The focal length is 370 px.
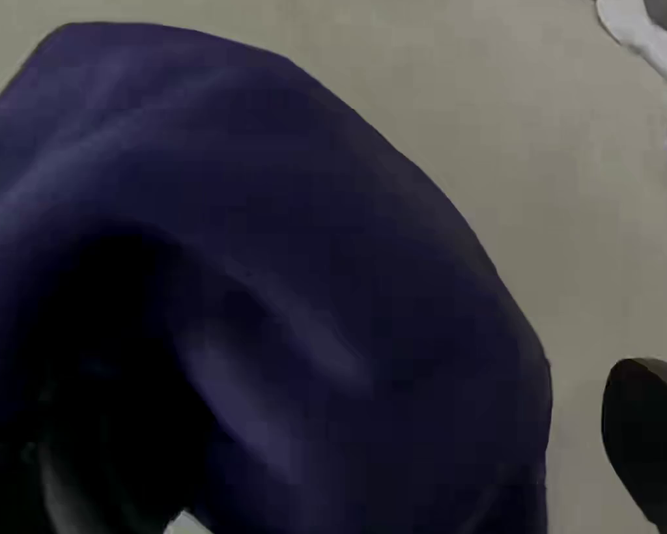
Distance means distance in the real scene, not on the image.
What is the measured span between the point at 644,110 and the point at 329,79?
0.776 feet

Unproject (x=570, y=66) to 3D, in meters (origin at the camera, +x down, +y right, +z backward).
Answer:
(-0.146, 0.174, -0.207)

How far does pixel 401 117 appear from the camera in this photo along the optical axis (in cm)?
18.9

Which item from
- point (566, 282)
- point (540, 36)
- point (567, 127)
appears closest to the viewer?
point (566, 282)

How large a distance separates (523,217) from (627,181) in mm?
85

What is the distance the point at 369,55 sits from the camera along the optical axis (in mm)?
210

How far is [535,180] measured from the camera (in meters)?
0.171

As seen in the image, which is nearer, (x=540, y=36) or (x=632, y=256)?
(x=632, y=256)

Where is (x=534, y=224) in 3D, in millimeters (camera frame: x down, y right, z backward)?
(-18, 97, -162)

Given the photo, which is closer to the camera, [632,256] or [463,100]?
[632,256]

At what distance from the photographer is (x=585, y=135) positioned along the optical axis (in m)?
0.181

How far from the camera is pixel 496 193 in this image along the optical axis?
0.168 m

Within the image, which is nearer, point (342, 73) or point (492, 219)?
point (492, 219)

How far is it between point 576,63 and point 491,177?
153 mm

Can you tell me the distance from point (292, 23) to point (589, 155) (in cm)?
22.3

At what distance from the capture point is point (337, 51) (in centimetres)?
21.2

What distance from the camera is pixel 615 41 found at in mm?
225

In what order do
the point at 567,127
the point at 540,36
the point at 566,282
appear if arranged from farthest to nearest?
the point at 540,36 → the point at 567,127 → the point at 566,282

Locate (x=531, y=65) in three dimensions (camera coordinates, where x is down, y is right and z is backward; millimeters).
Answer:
(-140, 137, -207)

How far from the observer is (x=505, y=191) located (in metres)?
0.169

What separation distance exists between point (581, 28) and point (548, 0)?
0.050 metres

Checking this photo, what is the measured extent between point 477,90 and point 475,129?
35 mm

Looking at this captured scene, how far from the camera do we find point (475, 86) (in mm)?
198
